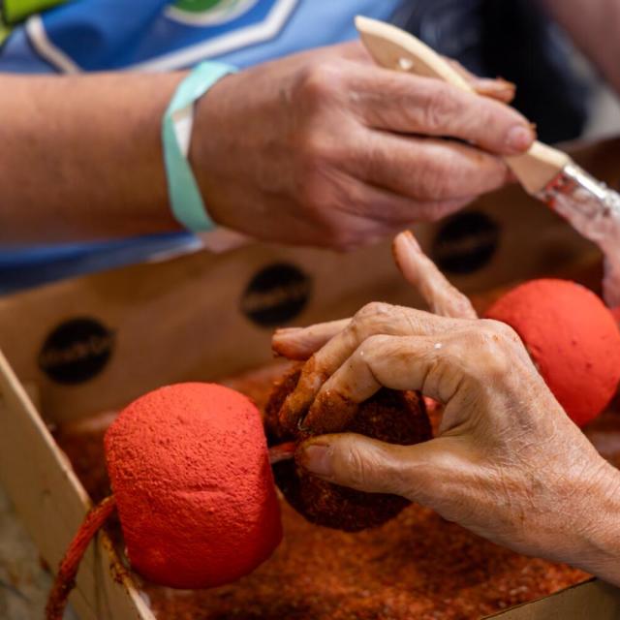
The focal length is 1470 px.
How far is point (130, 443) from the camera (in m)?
0.509
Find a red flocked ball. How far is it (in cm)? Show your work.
Pixel: (194, 485)
Edges: (174, 385), (211, 586)
Span in pixels = sqrt((211 - 174)^2 + (586 - 385)^2) = 204 px
Real span ≈ 7.1 cm
Distance from the camera = focal length * real span / span in pixels = 1470 * 7.1 / 204 = 51.2 cm
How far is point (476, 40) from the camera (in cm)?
82.2
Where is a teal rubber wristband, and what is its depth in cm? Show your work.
Pixel: (177, 159)
Edges: (183, 225), (199, 64)
Span in pixels = sqrt((199 - 183)^2 + (225 - 64)^2) = 162 px
Real span ≈ 6.9 cm
Distance from the camera = focal length * real span / span in pixels = 1470 * 6.9 / 162 = 62.6 cm
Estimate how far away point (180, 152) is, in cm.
62.0
